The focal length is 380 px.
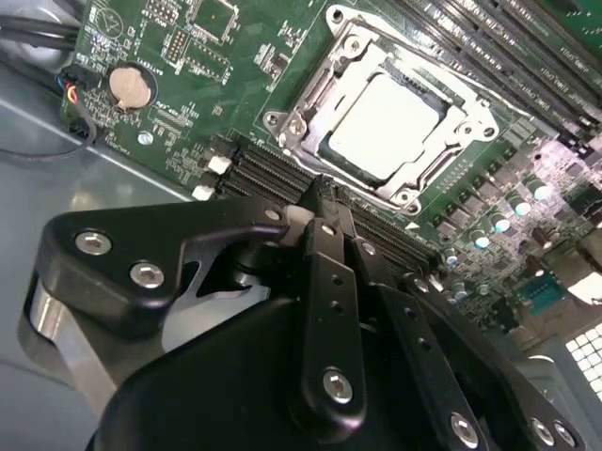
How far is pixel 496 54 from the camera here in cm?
16.4

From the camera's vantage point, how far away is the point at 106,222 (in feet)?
0.251

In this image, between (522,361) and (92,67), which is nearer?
(92,67)

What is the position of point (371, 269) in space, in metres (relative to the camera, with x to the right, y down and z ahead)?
(0.021, 0.014, 0.111)

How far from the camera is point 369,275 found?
0.107 metres

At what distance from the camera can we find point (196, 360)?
63 millimetres

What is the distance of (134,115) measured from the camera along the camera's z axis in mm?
193

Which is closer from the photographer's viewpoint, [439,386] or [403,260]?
[439,386]

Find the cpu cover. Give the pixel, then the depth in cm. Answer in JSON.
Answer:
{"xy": [452, 100], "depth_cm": 17.7}

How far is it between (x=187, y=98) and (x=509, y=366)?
174mm

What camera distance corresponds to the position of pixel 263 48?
0.560 ft

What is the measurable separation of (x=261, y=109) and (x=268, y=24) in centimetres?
3.9

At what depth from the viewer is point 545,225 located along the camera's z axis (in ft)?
0.708

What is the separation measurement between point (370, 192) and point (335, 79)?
0.065 meters

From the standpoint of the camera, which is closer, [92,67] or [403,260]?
[92,67]

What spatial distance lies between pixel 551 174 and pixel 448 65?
0.284 ft

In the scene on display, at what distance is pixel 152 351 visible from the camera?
68mm

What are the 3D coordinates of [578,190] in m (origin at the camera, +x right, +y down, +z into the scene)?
(0.152, -0.018, 0.202)
